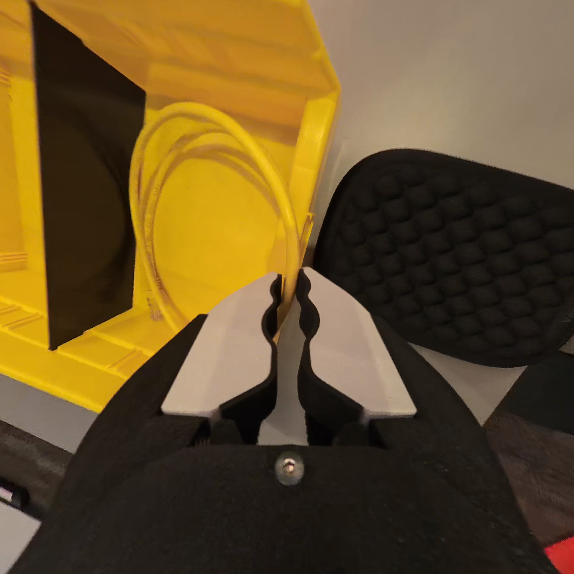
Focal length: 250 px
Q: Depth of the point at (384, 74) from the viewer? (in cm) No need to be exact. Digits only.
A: 16
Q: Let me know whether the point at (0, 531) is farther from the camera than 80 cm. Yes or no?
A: Yes
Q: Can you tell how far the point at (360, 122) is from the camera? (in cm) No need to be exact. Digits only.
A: 17
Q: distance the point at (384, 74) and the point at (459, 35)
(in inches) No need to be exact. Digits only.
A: 2
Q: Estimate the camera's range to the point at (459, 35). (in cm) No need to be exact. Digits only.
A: 15
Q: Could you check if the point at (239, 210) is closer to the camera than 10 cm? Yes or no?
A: No
